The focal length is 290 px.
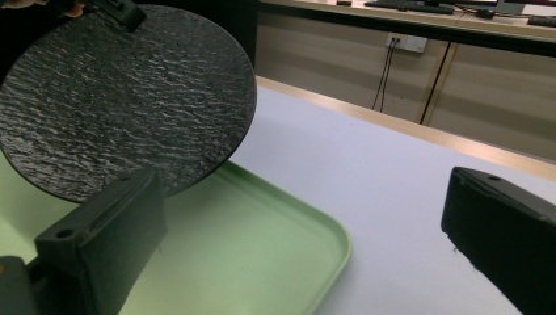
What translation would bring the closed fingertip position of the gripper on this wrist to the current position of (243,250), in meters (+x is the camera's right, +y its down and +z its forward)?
(-0.036, 0.068, 0.116)

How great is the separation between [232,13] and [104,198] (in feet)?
4.500

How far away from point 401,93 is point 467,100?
0.289 m

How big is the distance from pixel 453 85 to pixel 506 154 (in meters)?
1.050

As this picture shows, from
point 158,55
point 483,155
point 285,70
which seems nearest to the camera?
point 158,55

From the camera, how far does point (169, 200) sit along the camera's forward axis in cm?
27.1

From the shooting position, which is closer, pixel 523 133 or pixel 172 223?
pixel 172 223

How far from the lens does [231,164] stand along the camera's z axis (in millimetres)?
310

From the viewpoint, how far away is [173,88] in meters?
0.266

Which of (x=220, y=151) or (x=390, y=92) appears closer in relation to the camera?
(x=220, y=151)

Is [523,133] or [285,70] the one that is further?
[285,70]

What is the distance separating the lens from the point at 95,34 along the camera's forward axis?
0.894 feet

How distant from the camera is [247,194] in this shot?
283 mm

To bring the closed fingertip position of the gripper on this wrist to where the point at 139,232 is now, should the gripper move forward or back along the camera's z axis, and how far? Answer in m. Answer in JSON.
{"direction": "back", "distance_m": 0.037}

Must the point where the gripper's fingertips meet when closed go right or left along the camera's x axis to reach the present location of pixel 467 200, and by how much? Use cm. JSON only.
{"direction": "right", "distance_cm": 4.5}

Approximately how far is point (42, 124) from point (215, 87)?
0.472ft

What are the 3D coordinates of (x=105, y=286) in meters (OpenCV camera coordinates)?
(-0.038, 0.029, 0.063)

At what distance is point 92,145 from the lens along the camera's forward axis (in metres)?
0.234

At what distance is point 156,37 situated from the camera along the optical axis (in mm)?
278

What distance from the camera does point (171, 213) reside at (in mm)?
257

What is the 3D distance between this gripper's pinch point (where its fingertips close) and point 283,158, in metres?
0.237

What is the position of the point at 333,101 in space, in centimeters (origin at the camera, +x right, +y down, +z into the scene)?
(11.3, -11.1, 57.3)

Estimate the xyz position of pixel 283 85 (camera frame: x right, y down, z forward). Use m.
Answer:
(0.014, -0.158, 0.633)

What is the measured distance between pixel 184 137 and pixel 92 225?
19.0cm

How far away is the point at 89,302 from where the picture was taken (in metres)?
0.059

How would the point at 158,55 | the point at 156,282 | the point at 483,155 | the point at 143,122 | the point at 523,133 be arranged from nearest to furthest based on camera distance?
the point at 156,282 < the point at 143,122 < the point at 158,55 < the point at 483,155 < the point at 523,133

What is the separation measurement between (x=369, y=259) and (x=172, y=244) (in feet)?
0.524
